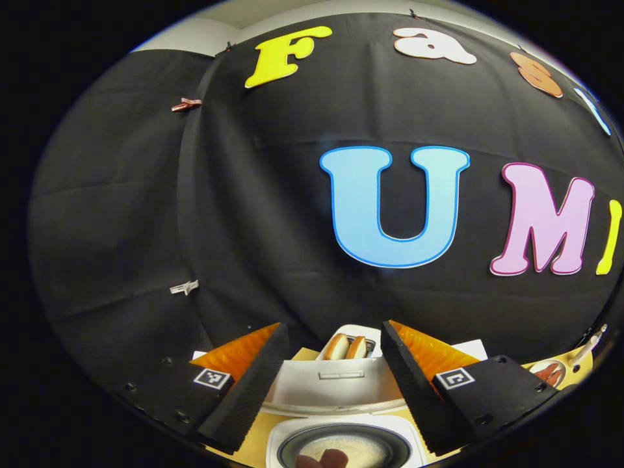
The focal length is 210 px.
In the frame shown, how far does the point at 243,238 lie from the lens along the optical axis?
59.3 cm

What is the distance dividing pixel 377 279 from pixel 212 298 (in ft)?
1.925

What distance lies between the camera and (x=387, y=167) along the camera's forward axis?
1.362 feet

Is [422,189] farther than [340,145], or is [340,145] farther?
[340,145]

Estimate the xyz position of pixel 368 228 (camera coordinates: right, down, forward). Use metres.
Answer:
(0.130, -0.015, 0.464)

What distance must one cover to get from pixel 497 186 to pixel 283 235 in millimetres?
553

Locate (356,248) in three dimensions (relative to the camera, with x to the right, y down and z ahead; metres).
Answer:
(0.105, 0.039, 0.482)

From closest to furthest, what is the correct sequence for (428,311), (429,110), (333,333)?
(429,110) → (428,311) → (333,333)

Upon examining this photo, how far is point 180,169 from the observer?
589mm

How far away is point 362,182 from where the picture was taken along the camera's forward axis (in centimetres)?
44.7

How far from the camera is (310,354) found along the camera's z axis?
56.9 cm

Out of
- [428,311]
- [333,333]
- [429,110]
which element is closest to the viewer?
[429,110]

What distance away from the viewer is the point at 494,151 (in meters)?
0.296

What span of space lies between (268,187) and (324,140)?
0.202m

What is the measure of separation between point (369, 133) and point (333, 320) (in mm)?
572

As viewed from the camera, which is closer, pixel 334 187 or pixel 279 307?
pixel 334 187

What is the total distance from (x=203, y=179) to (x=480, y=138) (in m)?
0.789

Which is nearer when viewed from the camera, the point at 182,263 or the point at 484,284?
the point at 484,284

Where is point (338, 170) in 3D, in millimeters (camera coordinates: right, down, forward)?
(60, -167, 458)

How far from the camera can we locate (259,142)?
51.0 cm

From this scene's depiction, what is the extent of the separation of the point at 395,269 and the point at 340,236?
161 millimetres

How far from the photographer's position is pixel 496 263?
0.338 metres

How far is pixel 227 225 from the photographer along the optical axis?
60.2 centimetres
